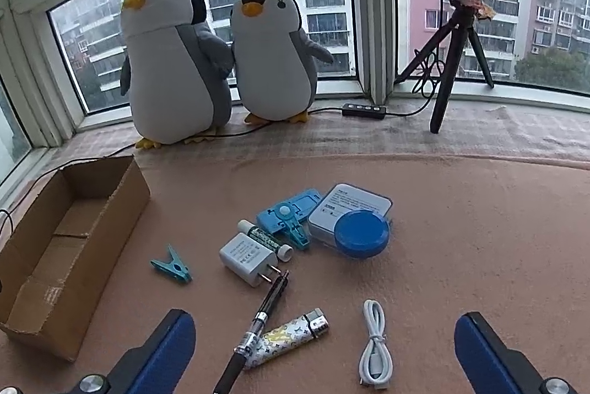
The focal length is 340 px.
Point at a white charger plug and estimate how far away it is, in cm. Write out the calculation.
Pixel: (246, 257)
Edges: (239, 276), (262, 245)
Size in the image = √((262 - 239)² + (276 - 245)²) = 39 px
Actual size ≈ 3.7 cm
Distance = focal length · actual size / size in the image = 340 · 3.7 / 39 = 32.3 cm
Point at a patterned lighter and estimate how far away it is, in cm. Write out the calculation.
Pixel: (308, 327)
Edges: (250, 355), (326, 318)
Size in the image = √((326 - 250)² + (355 - 318)²) = 85 px
Actual size ≈ 6.9 cm
Distance = focal length · actual size / size in the image = 340 · 6.9 / 85 = 27.6 cm
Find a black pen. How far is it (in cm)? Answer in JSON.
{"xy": [240, 355], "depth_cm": 24.6}
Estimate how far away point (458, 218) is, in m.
0.351
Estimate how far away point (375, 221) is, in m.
0.306
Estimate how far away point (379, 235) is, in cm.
29.3
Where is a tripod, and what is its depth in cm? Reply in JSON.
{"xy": [460, 26], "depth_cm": 41.1}
